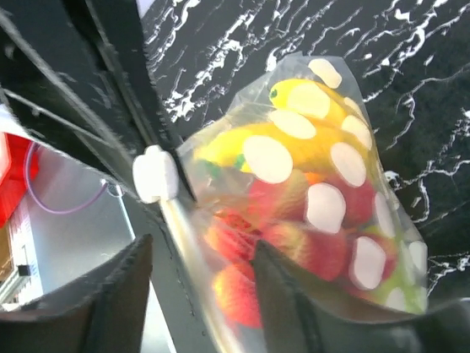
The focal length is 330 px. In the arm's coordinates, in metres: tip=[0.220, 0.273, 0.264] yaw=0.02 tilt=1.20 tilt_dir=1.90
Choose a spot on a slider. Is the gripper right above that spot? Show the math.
Slider: pixel (156, 174)
Spot straight below the gripper: (354, 259)
Gap right in the picture ≈ 0.011 m, ignoring height (the point only appears left of the landing spot because of the viewpoint)
Gap up in the picture ≈ 0.021 m
Picture right, in the arm's axes = (cos(yaw), sin(yaw)) = (cos(0.02), sin(0.02)) = (1.000, 0.020)
Picture up, in the arm's axes = (-sin(yaw), cos(yaw)) = (-0.020, 1.000)
Move = gap right · picture right + gap up · picture up = 0.011 · (1.000, 0.020) + 0.021 · (-0.020, 1.000) = (0.011, 0.021) m
Target = tip + move = (0.220, 0.273) + (0.011, 0.021) = (0.231, 0.294) m
Length of the move = √(0.011² + 0.021²) = 0.024 m
Lined up (within 0.02 m)? 0.024 ≥ 0.02, so no
